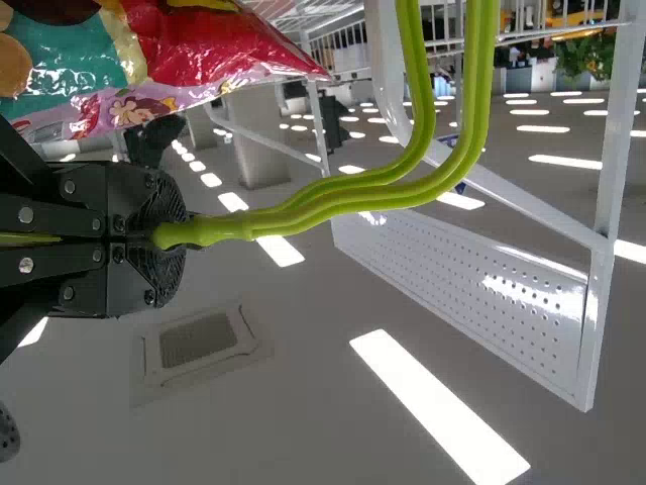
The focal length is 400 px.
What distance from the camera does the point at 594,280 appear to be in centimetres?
41.7

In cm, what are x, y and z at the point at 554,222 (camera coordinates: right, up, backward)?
(21.9, 1.5, -37.1)

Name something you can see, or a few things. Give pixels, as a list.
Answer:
- green handles [403,188]

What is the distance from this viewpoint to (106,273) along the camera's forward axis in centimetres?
14.1

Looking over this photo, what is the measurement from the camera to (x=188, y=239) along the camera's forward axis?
157 mm

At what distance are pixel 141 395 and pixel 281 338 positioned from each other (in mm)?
929

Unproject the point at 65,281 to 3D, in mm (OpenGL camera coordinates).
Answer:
(-88, -15, -134)

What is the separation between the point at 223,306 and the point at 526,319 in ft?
9.633

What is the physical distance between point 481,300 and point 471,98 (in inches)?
20.51

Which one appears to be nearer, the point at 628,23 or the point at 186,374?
the point at 628,23

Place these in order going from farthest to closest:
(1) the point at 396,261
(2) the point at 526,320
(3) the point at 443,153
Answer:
(1) the point at 396,261 → (2) the point at 526,320 → (3) the point at 443,153

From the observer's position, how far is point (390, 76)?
26.2cm

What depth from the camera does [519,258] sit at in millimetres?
496

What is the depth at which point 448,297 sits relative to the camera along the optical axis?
68.0 cm

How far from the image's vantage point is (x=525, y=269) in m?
0.491

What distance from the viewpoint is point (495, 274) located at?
0.548 meters

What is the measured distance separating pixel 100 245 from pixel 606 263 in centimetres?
45.7

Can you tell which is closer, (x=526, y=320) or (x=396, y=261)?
(x=526, y=320)
